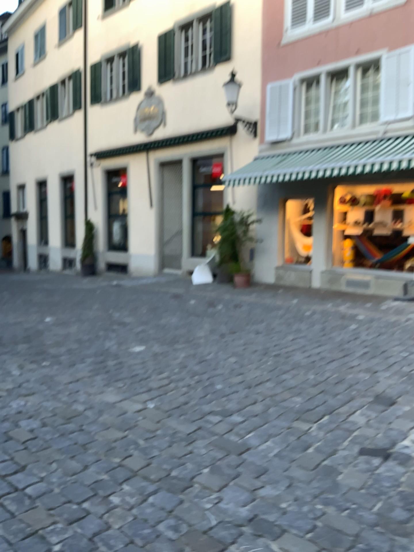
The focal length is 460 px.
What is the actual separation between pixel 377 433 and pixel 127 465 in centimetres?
159

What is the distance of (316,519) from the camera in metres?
2.09

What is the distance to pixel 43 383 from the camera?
3.70 m

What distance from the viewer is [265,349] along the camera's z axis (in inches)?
196

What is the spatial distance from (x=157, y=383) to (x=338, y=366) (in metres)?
1.75

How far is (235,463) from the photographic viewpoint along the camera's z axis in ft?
8.38

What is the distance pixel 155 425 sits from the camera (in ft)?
9.92

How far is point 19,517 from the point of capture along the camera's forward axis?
6.54 feet

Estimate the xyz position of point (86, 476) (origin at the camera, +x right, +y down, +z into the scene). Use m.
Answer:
(-0.61, 1.05, 2.36)

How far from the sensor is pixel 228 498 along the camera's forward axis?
7.29ft

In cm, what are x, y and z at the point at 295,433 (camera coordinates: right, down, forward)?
(57, 104, 296)

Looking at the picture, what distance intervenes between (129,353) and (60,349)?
71 centimetres

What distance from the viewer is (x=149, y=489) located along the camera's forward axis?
2.27 meters

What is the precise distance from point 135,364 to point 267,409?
59.0 inches

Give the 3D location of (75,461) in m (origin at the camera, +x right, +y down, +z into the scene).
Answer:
(-0.71, 1.04, 2.51)

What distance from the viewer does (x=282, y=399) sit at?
140 inches

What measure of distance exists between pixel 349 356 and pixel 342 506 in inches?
107
